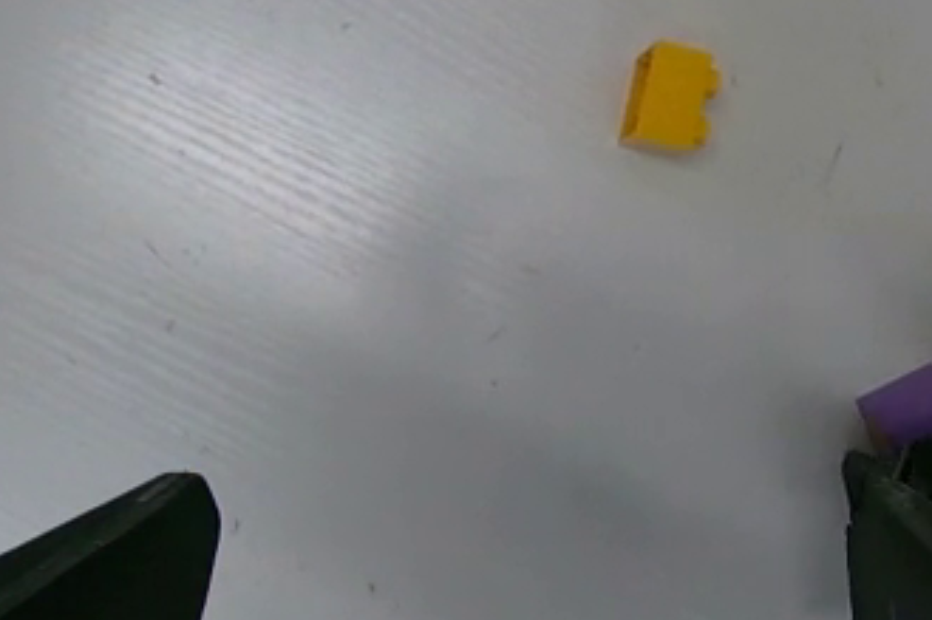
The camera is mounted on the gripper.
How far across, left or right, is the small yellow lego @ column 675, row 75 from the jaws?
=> Right: 4.3 cm.
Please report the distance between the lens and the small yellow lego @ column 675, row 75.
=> 35.2 cm.
